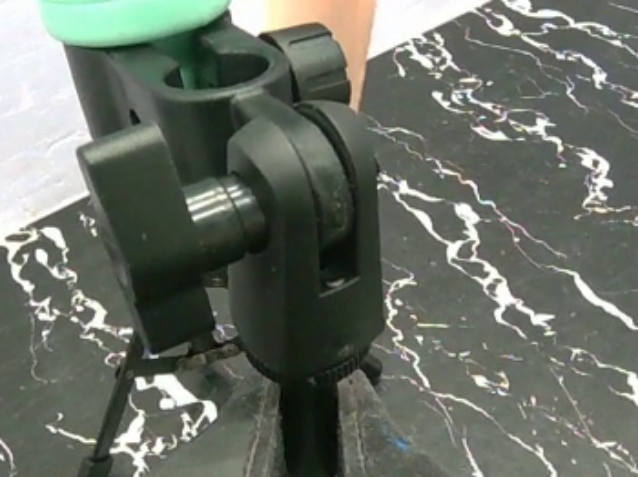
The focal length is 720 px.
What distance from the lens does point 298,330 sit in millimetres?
95

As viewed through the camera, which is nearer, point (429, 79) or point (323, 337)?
point (323, 337)

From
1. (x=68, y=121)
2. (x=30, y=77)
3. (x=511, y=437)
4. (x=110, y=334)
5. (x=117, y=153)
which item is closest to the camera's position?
(x=117, y=153)

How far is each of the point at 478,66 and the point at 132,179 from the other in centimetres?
55.4

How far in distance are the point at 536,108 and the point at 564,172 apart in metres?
0.07

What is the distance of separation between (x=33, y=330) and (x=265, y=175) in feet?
1.25

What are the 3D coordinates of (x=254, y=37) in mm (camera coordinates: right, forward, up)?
(-10, 111, 30)

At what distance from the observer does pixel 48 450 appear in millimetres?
363

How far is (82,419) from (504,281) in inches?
10.00

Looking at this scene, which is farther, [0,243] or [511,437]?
[0,243]

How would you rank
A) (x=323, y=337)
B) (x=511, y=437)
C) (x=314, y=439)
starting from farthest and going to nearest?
(x=511, y=437) → (x=314, y=439) → (x=323, y=337)

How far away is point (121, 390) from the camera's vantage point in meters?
0.37

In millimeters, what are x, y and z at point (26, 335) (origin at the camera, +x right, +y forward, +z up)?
(-174, 419, -58)

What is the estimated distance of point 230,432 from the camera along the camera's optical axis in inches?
4.04

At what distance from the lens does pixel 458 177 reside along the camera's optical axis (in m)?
0.50

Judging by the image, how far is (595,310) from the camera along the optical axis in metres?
0.41

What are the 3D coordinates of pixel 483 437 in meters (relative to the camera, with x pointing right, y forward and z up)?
(0.084, 0.355, -0.101)

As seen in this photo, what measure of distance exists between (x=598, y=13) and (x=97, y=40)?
2.051ft

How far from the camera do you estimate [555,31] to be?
62.5cm

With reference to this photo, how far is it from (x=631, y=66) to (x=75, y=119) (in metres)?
0.43

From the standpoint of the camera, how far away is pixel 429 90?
574 mm

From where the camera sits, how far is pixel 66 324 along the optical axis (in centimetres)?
42.4

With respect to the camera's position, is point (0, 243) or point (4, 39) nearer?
point (4, 39)
